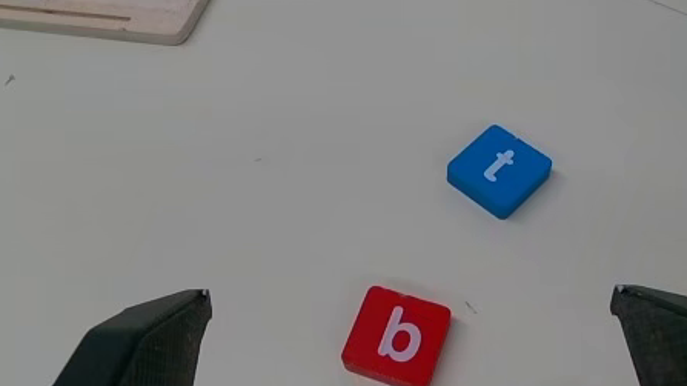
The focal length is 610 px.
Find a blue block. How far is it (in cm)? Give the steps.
Pixel: (498, 171)
Edge pixels: (468, 148), (530, 193)
Size in pixels = sqrt((530 - 468)**2 + (193 - 148)**2) = 77 px
True size ~ 3.1 cm
Distance = focal length * true size / size in pixels = 610 * 3.1 / 77 = 24.6 cm
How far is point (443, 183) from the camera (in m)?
0.259
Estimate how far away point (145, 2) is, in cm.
33.3
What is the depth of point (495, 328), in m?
0.225
